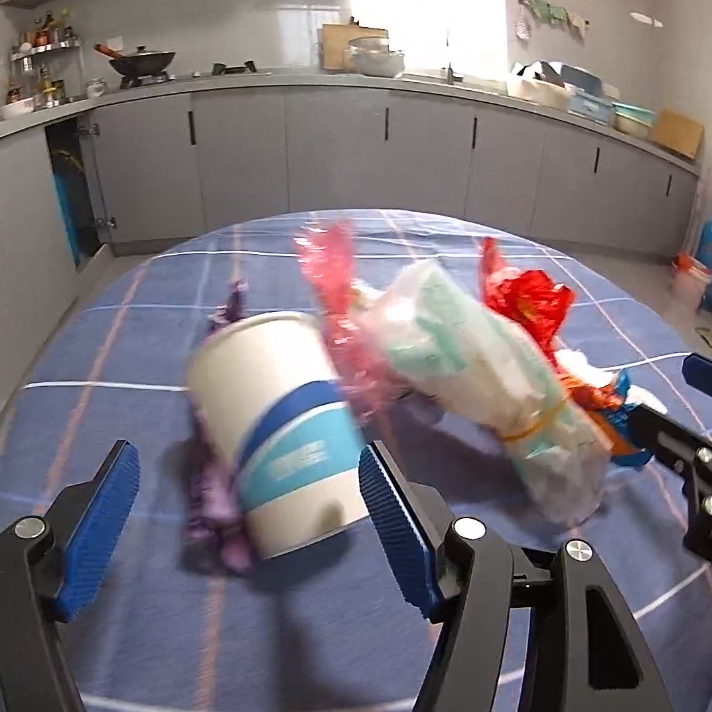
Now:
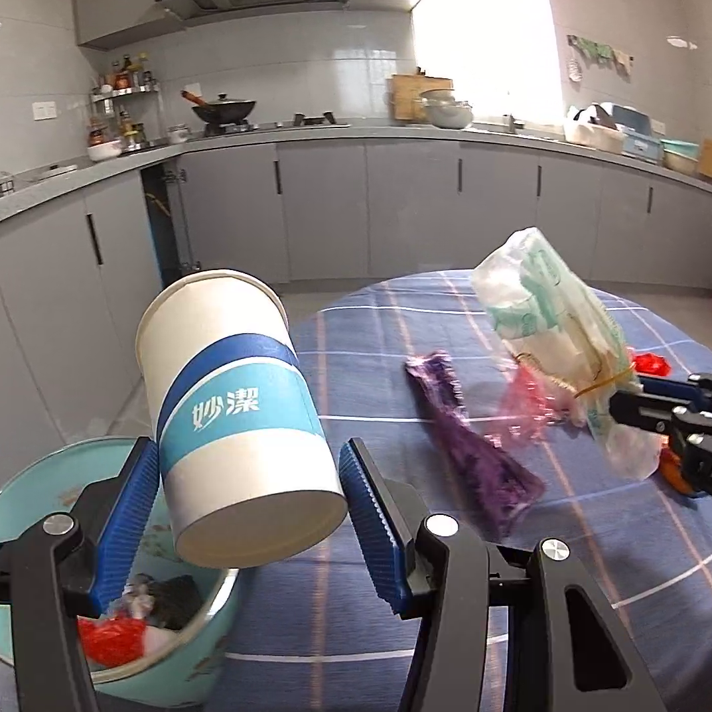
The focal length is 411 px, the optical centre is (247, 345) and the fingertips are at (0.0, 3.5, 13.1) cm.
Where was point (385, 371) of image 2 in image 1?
[192, 325]
